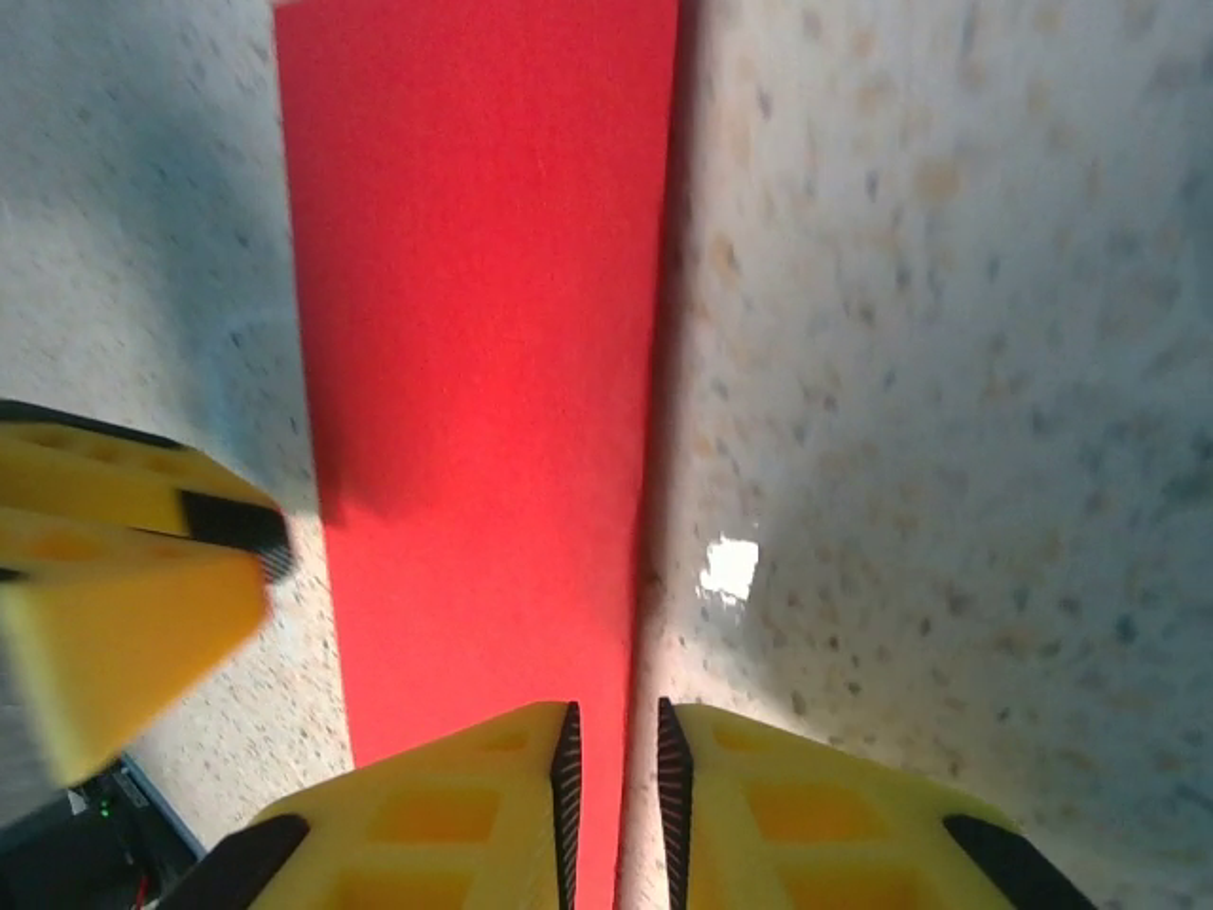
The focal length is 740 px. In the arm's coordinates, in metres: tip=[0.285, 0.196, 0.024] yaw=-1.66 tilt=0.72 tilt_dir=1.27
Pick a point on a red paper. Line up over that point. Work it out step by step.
Red paper: at (474, 285)
Spot straight below the gripper: (701, 674)
Offset right in the image ≈ -0.044 m
Offset up in the image ≈ 0.052 m
Image right, in the arm's axes = (cos(yaw), sin(yaw)) = (cos(-1.66), sin(-1.66)) = (-0.089, -0.996)
Image up, in the arm's axes = (-sin(yaw), cos(yaw)) = (0.996, -0.089)
Move = offset right · image right + offset up · image up = -0.044 · (-0.089, -0.996) + 0.052 · (0.996, -0.089) = (0.056, 0.039) m
New position = tip + move = (0.285, 0.196) + (0.056, 0.039) = (0.341, 0.235) m
Length of the move = √(0.056² + 0.039²) = 0.068 m
Lined up to begin with (within 0.02 m)? 0.068 ≥ 0.02, so no
